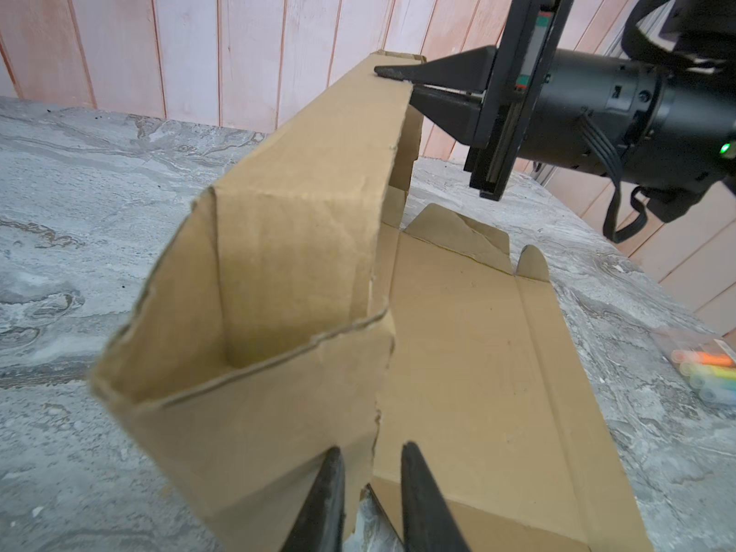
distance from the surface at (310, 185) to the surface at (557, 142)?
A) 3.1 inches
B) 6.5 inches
B
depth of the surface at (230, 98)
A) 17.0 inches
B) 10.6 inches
A
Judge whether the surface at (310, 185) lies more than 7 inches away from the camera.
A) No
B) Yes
A
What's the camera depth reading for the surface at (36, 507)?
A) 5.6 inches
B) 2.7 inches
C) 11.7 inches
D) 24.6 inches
A
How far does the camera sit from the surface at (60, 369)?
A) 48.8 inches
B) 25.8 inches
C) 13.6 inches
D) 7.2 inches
D
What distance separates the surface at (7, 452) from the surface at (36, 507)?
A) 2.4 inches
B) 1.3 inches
B
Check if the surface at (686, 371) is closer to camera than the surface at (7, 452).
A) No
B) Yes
A
